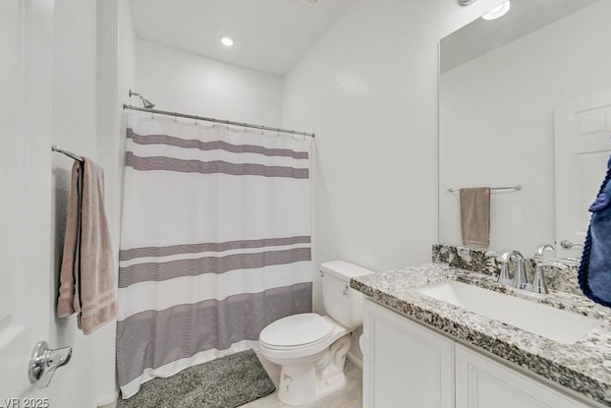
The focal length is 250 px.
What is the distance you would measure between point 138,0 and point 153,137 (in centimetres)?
105

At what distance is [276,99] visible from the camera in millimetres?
2983

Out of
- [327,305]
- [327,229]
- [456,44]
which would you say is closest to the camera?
[456,44]

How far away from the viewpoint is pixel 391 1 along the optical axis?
5.16 ft

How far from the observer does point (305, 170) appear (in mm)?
2334

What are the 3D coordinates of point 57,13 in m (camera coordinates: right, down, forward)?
(-0.84, -0.64, 0.86)

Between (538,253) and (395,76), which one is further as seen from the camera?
(395,76)

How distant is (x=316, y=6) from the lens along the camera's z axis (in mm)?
1907

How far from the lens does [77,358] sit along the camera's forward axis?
1102 millimetres

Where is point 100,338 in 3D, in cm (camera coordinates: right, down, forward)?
(-119, 78, 147)

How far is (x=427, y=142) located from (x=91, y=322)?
66.8 inches

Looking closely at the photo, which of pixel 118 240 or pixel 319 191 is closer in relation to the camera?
pixel 118 240

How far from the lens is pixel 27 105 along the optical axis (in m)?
0.51

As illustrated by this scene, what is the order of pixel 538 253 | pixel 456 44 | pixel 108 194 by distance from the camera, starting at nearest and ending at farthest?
pixel 538 253 < pixel 456 44 < pixel 108 194

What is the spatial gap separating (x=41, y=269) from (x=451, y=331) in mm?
1048

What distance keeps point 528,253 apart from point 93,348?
7.18 ft

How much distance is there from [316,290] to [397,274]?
1.35 metres

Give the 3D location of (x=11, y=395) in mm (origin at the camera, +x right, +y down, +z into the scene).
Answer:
(-492, 321, 424)

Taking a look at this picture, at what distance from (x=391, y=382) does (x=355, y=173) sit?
4.31 feet

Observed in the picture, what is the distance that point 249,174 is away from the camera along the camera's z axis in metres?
2.09

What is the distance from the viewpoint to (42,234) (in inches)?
23.0

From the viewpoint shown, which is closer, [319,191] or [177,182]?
[177,182]

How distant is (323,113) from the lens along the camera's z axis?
224 cm
